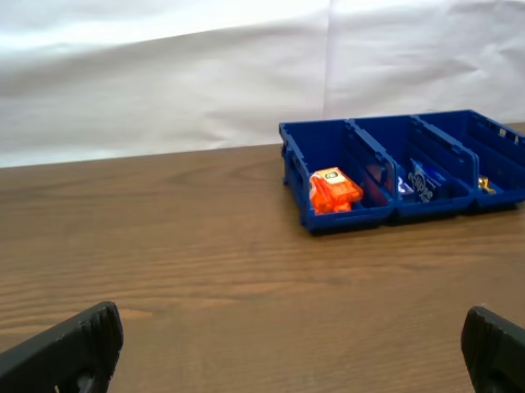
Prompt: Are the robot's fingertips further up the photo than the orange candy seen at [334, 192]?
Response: No

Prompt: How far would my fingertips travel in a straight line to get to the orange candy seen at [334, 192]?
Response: Approximately 319 mm

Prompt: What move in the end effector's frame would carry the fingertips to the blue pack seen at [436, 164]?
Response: Right 174 mm, then down 93 mm, then forward 371 mm

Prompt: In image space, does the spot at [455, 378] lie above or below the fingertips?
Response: Below

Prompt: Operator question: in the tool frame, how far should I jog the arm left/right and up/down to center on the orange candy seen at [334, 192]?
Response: Right 38 mm, then down 103 mm

